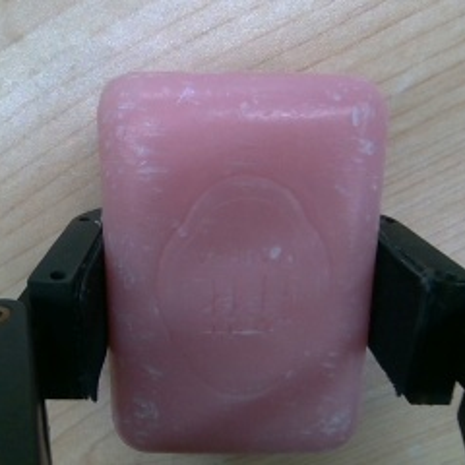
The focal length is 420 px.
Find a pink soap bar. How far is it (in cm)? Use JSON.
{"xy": [243, 154], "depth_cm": 6.7}
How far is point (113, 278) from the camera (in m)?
0.075
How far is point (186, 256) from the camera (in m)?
0.070
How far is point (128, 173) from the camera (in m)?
0.068
